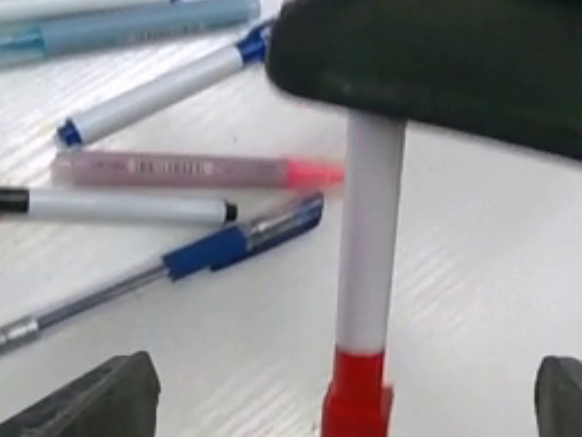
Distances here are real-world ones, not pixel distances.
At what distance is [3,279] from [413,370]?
155mm

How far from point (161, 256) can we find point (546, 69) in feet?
0.67

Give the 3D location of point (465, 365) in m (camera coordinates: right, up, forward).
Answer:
(0.071, -0.060, 0.355)

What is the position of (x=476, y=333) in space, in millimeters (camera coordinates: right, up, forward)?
(77, -48, 359)

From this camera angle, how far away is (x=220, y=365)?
318 mm

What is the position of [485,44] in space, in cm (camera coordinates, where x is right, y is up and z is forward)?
(2.8, 2.5, 12.8)

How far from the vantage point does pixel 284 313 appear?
13.00 inches

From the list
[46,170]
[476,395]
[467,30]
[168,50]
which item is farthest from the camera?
[476,395]

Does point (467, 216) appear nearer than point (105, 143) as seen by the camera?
No

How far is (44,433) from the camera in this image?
0.11 meters

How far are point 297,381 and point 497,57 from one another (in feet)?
0.71

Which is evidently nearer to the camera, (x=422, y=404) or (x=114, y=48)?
(x=114, y=48)

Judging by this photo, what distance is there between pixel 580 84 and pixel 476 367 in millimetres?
246

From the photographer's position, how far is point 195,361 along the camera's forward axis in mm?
316

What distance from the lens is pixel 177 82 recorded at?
1.061 ft

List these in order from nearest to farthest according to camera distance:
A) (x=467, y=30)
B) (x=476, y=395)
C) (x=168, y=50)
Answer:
(x=467, y=30), (x=168, y=50), (x=476, y=395)

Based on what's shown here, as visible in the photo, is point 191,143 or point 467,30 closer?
point 467,30

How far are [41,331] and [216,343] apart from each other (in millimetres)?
59

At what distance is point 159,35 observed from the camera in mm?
326

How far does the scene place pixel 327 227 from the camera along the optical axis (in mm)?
342

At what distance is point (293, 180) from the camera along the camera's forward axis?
13.07 inches

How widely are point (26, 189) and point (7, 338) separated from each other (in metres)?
0.05

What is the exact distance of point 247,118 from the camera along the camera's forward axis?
337mm
